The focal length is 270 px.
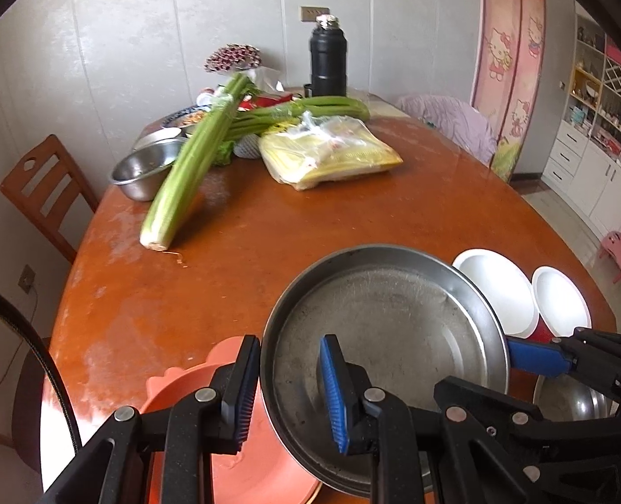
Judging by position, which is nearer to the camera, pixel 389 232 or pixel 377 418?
pixel 377 418

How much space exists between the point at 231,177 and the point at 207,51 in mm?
746

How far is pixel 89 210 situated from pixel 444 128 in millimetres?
1756

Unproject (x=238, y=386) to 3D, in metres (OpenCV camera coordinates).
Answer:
(-0.023, 0.044, 0.080)

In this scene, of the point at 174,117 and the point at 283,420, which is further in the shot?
the point at 174,117

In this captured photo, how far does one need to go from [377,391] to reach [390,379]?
61 millimetres

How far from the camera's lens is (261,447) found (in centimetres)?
16.6

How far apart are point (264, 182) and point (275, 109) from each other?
0.582 feet

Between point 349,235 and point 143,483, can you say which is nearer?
point 143,483

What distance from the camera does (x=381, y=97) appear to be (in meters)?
1.142

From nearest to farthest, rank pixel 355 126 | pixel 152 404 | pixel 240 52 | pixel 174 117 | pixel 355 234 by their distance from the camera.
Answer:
pixel 152 404 < pixel 355 234 < pixel 355 126 < pixel 174 117 < pixel 240 52

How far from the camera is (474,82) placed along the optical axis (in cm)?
119.1

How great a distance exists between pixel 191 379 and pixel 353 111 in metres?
0.622

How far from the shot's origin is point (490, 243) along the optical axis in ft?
1.107

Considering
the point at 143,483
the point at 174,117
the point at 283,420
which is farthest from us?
the point at 174,117

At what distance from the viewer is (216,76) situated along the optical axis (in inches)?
33.74

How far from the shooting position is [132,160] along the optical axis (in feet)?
1.414

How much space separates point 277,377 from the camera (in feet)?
0.405

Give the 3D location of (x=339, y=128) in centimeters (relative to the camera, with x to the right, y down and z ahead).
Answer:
(5.5, -22.3, 45.4)

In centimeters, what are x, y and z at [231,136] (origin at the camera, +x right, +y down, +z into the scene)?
(-14.1, -21.4, 45.3)

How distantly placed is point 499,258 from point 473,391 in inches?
8.39

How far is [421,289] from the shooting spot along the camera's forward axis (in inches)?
6.23

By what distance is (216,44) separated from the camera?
76.2 cm
